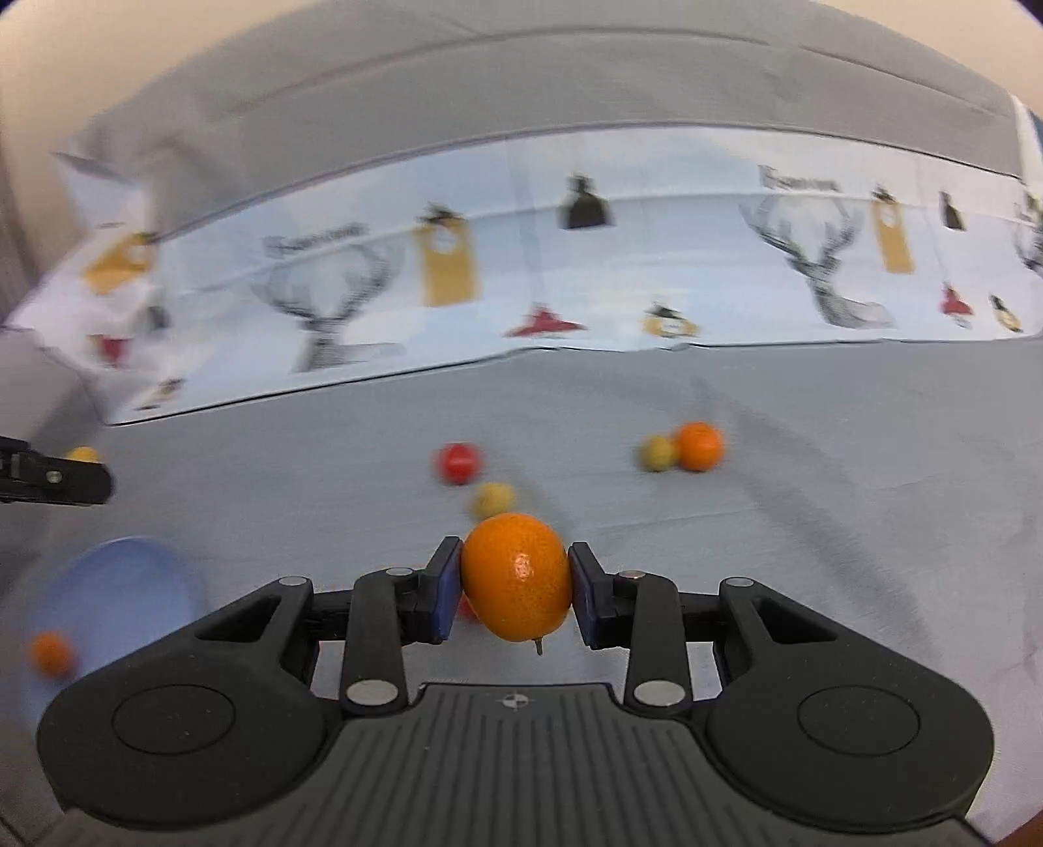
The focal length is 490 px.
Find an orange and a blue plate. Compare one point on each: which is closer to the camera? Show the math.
Orange: at (515, 574), depth ≈ 12.2 cm
Blue plate: at (128, 592), depth ≈ 27.8 cm
Comparison: 12.2 < 27.8
Answer: orange
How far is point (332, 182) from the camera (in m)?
0.487
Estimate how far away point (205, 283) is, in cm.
52.6
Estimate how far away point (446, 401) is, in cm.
43.1
